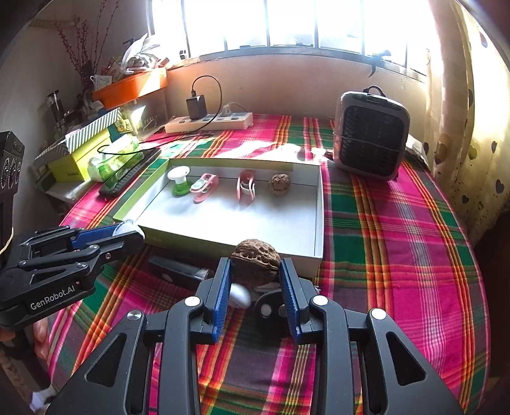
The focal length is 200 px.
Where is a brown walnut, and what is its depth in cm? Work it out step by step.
Location: (255, 261)
Opposite edges: (232, 262), (280, 262)
Size in the image = 280 - 232 = 48 px
Physical size ≈ 2.8 cm
Distance from the camera = focal length · physical size / size in the image = 200 · 2.8 / 48 = 11.7 cm
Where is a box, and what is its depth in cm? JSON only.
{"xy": [289, 222], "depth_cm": 22.3}
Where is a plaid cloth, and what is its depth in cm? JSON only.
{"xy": [399, 252], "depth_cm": 17.7}
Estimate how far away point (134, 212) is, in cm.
23.6
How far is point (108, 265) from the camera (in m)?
0.194
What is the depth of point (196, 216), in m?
0.242
